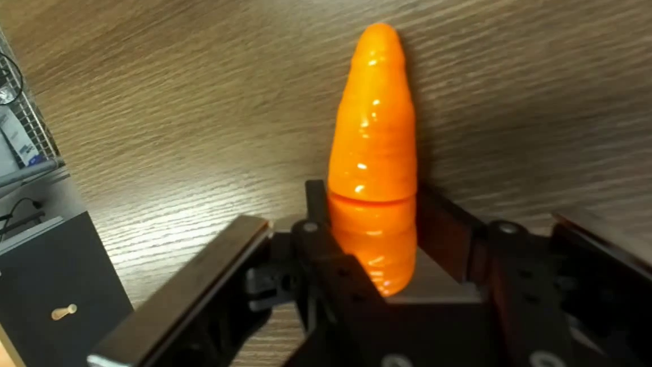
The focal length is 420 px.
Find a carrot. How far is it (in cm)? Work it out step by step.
Pixel: (373, 160)
Endpoints: (330, 159), (416, 159)
Size in the image = 416 − 330 = 86 px
Real size ≈ 3.0 cm
Depth = focal length × real size / size in the image = 420 × 3.0 / 86 = 14.7 cm
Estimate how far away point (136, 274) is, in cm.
25.9
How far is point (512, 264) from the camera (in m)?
0.099
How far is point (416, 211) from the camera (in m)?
0.162
